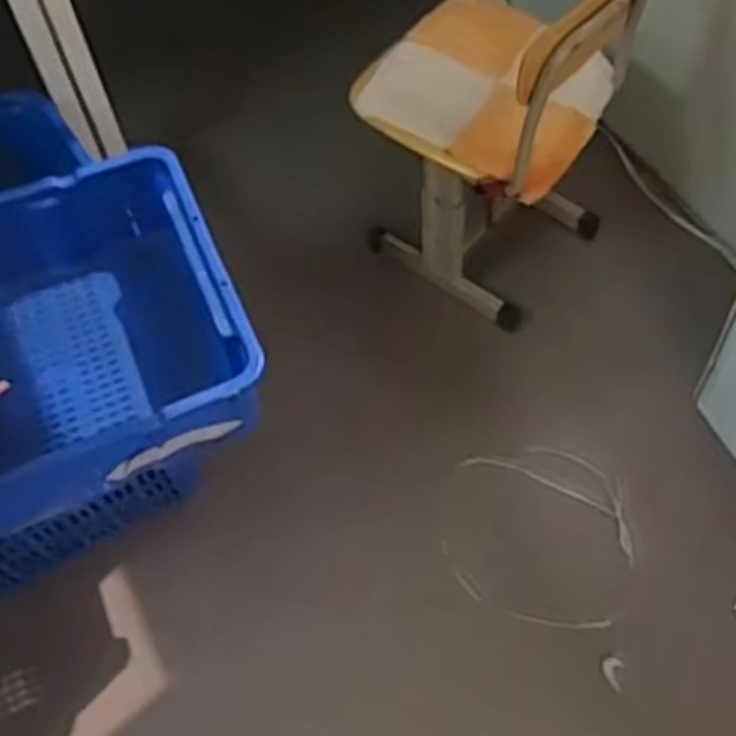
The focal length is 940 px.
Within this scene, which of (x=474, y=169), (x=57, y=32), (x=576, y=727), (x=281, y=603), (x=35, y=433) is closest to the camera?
(x=35, y=433)

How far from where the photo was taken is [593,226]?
78.60 inches

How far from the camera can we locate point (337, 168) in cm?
220.1

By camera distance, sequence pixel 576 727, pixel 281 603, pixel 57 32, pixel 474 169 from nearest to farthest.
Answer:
1. pixel 474 169
2. pixel 57 32
3. pixel 576 727
4. pixel 281 603

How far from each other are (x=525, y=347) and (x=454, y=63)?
67.2 centimetres

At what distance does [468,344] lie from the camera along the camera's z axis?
2.10 meters

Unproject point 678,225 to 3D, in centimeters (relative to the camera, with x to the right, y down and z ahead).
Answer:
(71.6, -32.9, 207.6)

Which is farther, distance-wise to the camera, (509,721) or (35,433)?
(509,721)

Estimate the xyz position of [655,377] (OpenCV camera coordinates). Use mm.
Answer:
(607, 20, 1928)

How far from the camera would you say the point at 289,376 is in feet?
7.40

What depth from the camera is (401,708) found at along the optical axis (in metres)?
2.10

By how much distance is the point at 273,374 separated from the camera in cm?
225.6

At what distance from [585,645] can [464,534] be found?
1.112 ft

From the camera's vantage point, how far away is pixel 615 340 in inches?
77.75

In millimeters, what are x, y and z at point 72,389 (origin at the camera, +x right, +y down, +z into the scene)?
(-416, 26, 1399)

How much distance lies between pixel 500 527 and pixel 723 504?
0.49 meters

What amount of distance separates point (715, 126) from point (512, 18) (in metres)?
0.50

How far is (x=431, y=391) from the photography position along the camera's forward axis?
7.029 feet

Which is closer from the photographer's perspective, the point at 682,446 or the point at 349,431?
the point at 682,446

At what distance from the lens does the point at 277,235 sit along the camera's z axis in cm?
227.5

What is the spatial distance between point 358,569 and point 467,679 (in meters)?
0.34

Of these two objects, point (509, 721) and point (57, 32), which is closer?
point (57, 32)

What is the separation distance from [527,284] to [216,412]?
3.255 feet
